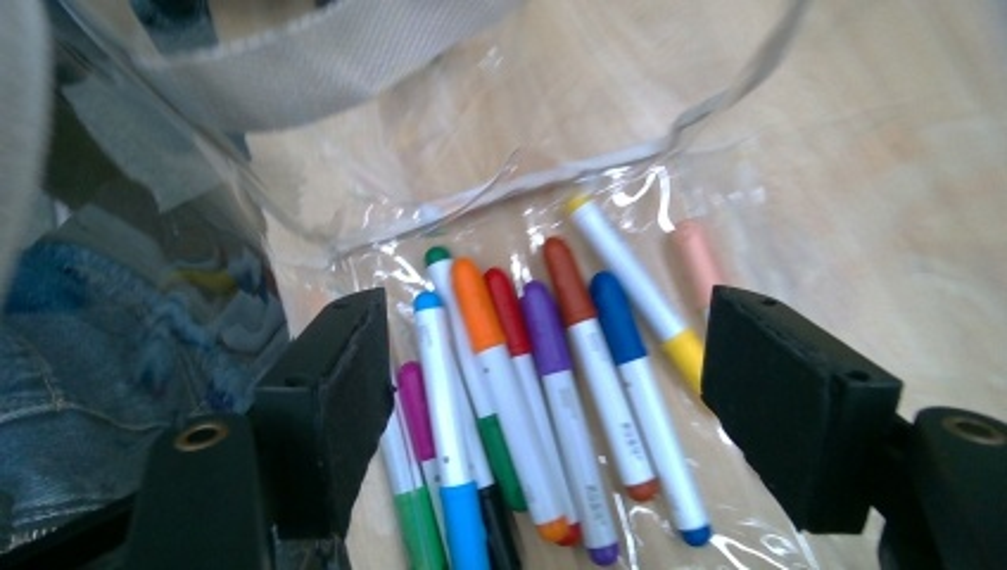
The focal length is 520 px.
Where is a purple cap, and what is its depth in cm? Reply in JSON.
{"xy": [549, 352], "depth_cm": 24.9}
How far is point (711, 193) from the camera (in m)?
0.286
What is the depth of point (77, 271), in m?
0.308
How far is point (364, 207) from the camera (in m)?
0.285
